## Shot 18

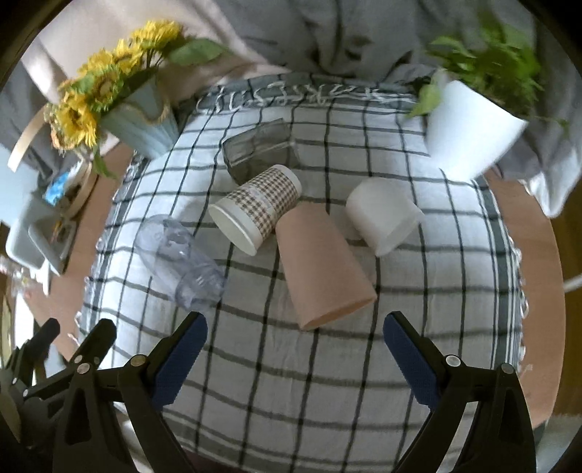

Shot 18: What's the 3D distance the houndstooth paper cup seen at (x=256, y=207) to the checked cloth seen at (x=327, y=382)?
19.4cm
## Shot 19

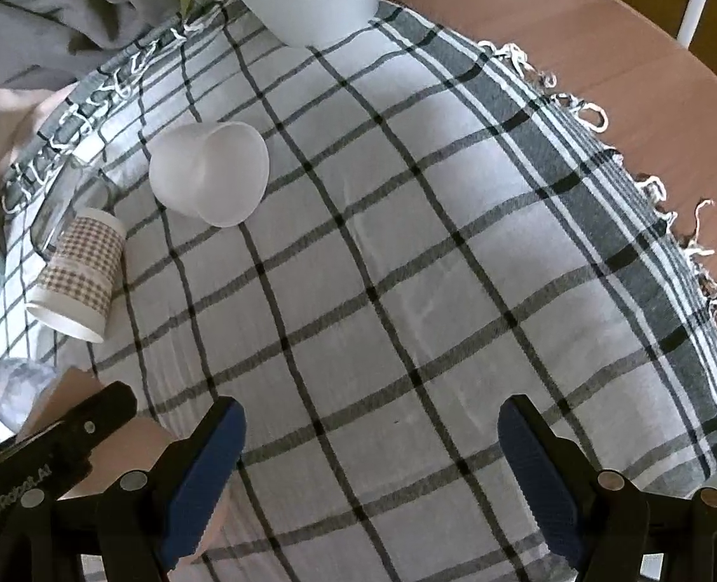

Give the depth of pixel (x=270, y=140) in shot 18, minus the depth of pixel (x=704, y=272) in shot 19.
11.5cm
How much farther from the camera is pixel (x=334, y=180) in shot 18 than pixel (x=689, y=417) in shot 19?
14.3cm
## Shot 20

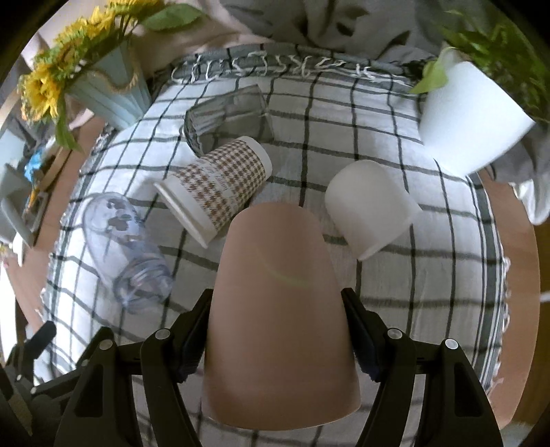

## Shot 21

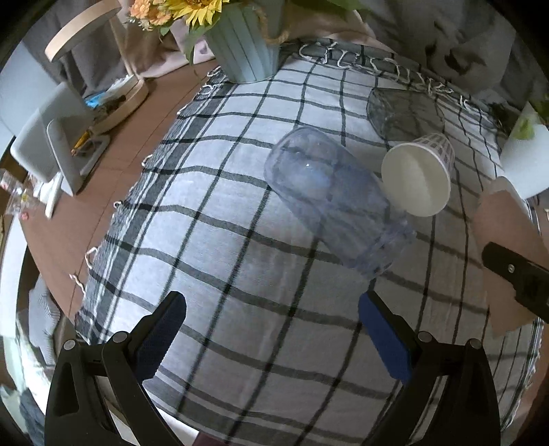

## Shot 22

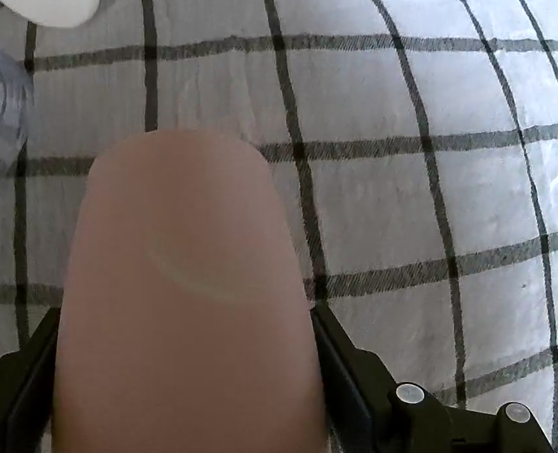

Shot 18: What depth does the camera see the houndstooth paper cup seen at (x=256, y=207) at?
21.8cm
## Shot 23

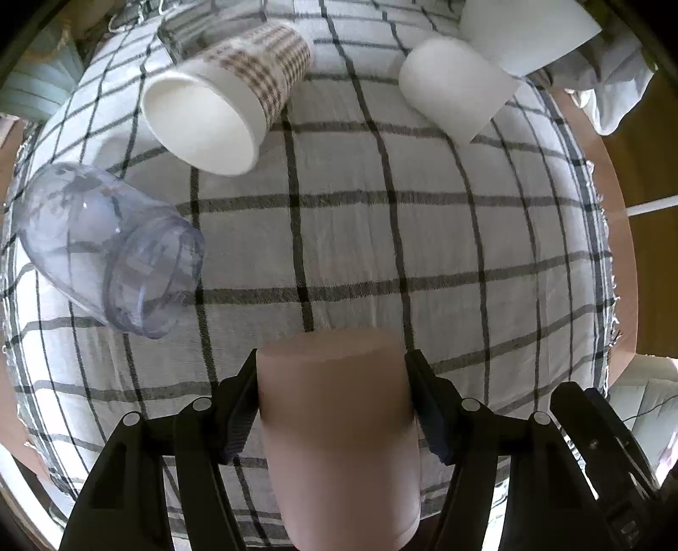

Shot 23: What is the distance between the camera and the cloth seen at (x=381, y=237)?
14.5cm
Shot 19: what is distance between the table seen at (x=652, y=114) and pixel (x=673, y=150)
3.4cm
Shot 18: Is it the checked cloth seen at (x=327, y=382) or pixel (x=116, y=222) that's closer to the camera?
The checked cloth seen at (x=327, y=382)
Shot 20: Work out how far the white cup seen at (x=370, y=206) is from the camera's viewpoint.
14.0cm
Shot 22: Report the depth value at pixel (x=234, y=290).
8.2cm
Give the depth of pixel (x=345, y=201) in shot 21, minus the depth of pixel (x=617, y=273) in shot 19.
-4.9cm
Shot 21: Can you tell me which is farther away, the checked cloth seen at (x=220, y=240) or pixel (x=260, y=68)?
Pixel (x=260, y=68)
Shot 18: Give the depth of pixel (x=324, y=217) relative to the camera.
21.2cm
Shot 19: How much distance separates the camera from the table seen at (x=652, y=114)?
20.4cm
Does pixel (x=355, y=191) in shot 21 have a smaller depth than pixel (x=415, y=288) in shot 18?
Yes
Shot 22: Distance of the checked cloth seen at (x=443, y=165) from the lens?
16.6cm
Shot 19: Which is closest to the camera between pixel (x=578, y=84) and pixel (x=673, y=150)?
Pixel (x=673, y=150)
